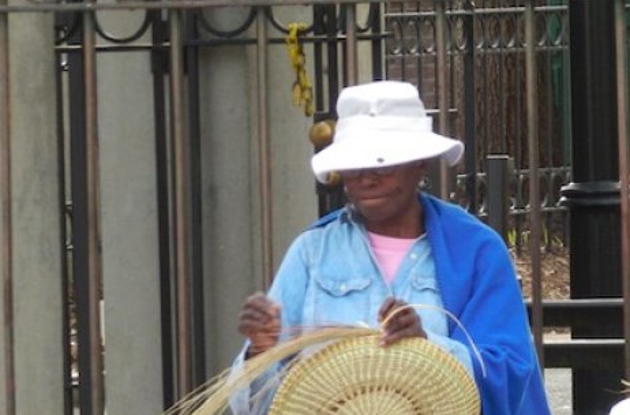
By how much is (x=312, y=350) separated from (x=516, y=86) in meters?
14.4

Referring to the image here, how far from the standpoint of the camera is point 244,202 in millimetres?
13300

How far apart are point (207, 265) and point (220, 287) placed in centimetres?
8

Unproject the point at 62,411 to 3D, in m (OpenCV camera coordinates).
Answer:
(-0.71, 0.57, 13.28)

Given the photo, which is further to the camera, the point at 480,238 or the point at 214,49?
the point at 214,49

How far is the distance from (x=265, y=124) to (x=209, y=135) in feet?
4.88

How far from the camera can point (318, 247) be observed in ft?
35.2

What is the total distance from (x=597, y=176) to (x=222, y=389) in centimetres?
556

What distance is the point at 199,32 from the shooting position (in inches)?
510

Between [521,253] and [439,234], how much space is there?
44.9ft

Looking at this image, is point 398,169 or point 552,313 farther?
point 552,313

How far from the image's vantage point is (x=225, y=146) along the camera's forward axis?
1329 cm

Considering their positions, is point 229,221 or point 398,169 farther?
point 229,221

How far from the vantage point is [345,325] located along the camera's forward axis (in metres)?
10.3

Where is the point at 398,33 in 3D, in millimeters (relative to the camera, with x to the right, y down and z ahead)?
(400, -829, 22690)

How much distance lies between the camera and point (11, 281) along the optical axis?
39.6ft

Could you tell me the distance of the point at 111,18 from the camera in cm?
1369

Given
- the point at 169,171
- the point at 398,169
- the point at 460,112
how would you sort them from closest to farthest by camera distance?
the point at 398,169
the point at 169,171
the point at 460,112

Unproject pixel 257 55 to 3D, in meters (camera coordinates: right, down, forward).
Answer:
(-0.15, -0.39, 12.20)

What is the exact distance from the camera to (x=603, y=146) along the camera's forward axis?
629 inches

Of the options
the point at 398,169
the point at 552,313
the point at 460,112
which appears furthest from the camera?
the point at 460,112

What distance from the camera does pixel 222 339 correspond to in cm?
1331

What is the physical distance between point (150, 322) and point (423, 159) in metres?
2.97
